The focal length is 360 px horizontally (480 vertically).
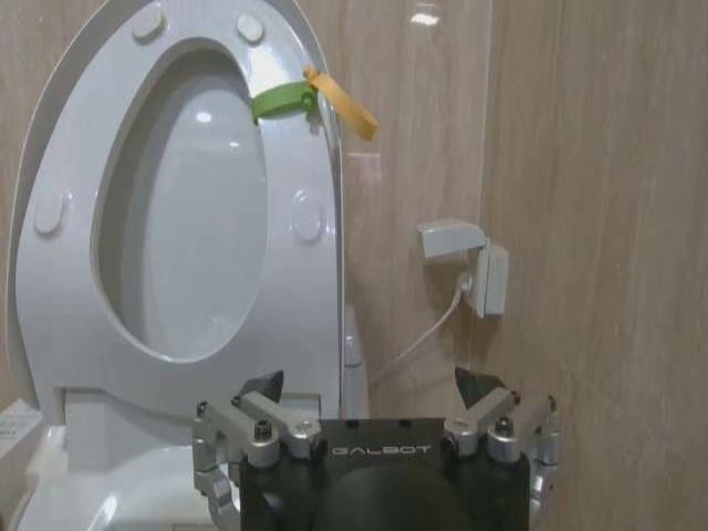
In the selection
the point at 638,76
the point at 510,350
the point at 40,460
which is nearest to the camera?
the point at 638,76

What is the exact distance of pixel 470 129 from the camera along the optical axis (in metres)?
0.741

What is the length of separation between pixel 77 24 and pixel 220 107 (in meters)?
0.412

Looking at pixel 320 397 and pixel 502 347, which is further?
pixel 502 347

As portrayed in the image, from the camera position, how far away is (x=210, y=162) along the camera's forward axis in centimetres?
48.4

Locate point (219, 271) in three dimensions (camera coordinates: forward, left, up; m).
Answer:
(0.483, 0.183, 0.000)

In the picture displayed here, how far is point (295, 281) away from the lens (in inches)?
16.02

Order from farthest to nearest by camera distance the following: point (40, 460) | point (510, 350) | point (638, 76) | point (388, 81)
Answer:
point (388, 81) > point (510, 350) > point (40, 460) > point (638, 76)

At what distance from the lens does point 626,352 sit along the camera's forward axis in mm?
383

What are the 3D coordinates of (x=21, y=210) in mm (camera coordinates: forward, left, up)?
(412, 383, 52)

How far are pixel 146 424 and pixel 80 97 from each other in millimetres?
315

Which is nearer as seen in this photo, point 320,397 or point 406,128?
point 320,397

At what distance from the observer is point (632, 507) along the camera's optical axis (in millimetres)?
372

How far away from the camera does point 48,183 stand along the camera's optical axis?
16.37 inches

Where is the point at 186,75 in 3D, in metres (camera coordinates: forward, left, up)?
(0.476, 0.224, 0.195)

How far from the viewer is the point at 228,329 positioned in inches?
18.84

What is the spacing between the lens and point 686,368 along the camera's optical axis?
31.9 centimetres

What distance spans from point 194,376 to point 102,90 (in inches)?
11.27

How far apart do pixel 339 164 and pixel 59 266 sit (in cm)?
32.7

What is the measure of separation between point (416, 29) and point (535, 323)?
1.587 ft

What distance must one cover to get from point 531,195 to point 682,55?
248 millimetres

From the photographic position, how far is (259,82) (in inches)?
17.43
